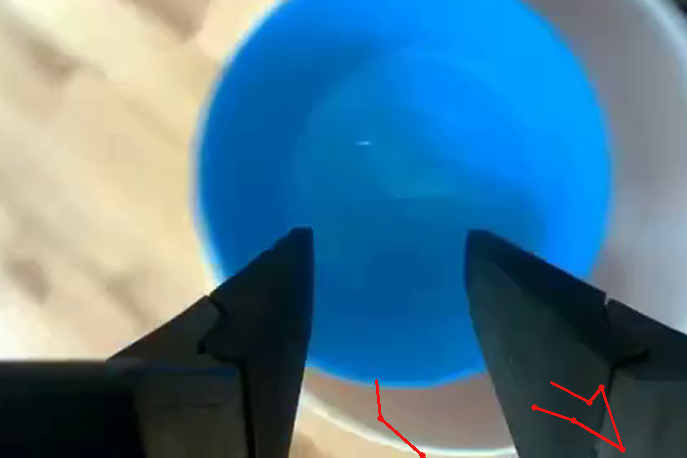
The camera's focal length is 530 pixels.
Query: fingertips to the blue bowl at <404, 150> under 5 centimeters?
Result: No
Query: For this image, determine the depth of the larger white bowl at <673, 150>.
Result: Around 14.8 centimeters
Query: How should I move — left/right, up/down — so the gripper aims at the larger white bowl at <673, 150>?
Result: Right by 8.3 centimeters and up by 1.1 centimeters
